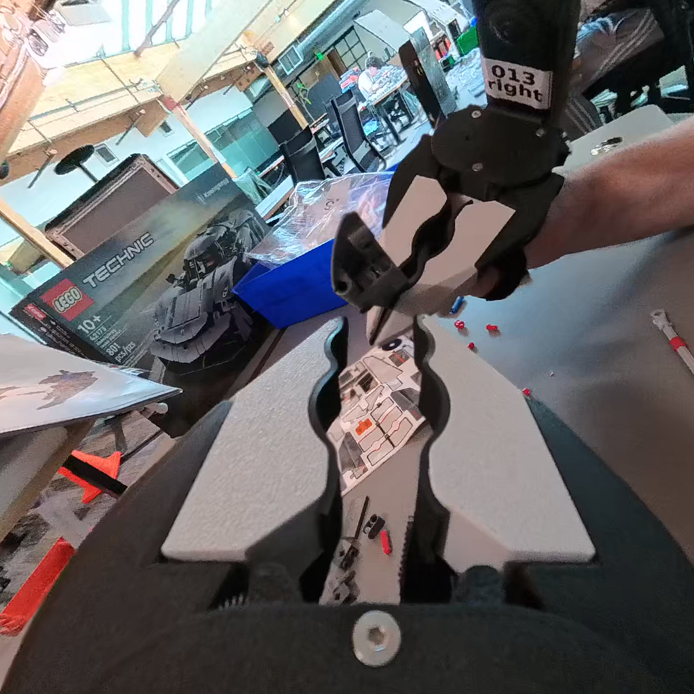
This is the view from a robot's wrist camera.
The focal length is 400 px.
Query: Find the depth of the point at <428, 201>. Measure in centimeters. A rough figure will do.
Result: 22
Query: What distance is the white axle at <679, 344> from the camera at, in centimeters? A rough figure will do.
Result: 22
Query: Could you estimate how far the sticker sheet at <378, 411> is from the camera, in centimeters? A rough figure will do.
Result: 36
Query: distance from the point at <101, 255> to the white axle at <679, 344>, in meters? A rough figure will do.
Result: 0.63
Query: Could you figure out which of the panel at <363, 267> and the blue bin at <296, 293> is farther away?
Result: blue bin
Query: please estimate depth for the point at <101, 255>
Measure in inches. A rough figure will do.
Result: 22
